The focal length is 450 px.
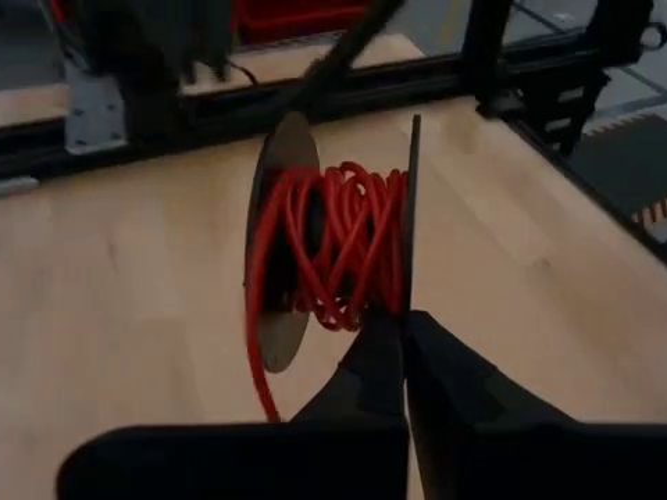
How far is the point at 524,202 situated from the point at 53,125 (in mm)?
450

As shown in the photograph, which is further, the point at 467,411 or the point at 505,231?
the point at 505,231

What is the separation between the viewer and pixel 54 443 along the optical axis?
0.872 feet

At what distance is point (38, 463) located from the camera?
0.850ft

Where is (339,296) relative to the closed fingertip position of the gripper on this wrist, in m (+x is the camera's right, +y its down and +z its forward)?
(-0.017, -0.009, 0.002)

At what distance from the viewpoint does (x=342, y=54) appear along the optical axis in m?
0.445

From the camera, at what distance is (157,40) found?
37.5 centimetres

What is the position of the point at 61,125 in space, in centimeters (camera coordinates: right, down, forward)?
(-25.7, -11.8, 44.6)

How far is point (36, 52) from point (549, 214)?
8.492 feet

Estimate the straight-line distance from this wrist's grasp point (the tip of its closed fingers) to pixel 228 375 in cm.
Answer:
21.2

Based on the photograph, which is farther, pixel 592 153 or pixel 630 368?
pixel 592 153

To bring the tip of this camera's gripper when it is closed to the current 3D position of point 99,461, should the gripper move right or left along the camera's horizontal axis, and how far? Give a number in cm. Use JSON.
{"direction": "left", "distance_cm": 3.7}

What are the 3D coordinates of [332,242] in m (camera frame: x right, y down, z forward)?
(0.000, -0.002, 0.110)

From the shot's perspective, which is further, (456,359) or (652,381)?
(652,381)

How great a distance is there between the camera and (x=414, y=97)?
1.670 ft

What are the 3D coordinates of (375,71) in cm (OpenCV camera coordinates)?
(5.0, -20.7, 52.0)

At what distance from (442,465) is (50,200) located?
42.6 centimetres

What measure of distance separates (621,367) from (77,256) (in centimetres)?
40.8

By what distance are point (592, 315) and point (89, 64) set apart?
455mm

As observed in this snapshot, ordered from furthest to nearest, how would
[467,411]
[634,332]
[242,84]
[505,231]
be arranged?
[242,84] > [505,231] > [634,332] > [467,411]

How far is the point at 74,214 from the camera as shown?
390 millimetres

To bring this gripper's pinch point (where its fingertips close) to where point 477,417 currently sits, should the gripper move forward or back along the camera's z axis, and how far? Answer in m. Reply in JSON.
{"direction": "back", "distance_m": 0.050}

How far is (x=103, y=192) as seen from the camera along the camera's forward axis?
409mm

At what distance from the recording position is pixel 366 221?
0.109 meters

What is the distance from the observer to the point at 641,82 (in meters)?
2.127

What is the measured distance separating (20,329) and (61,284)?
0.041m

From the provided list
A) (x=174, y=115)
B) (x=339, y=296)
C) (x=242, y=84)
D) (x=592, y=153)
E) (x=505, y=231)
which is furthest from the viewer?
(x=592, y=153)
